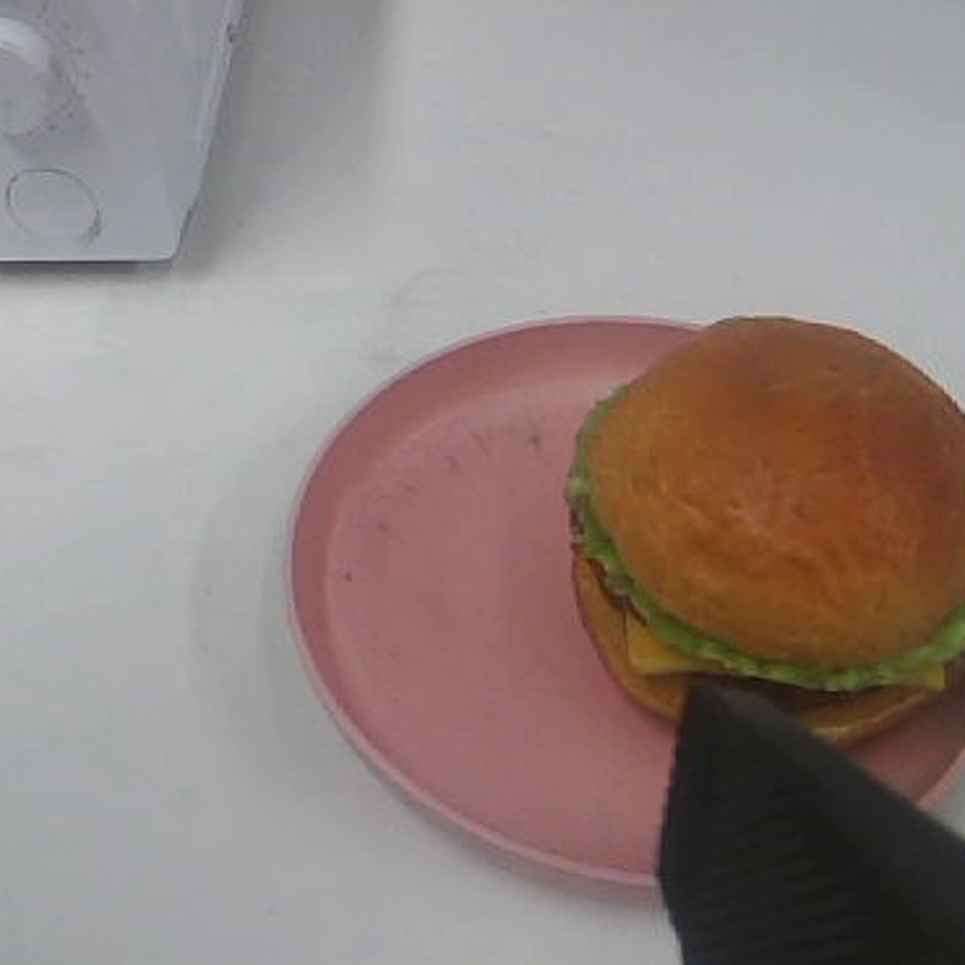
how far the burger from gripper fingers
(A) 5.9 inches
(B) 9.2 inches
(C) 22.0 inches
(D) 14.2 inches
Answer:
B
